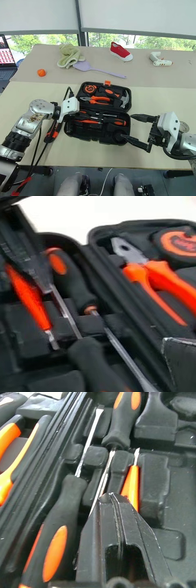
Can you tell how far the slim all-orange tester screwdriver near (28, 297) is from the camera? approximately 25.3 cm
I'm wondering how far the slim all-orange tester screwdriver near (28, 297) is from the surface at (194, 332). approximately 12.6 cm
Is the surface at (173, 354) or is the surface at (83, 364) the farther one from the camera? the surface at (83, 364)
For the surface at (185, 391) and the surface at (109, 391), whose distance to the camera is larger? the surface at (109, 391)
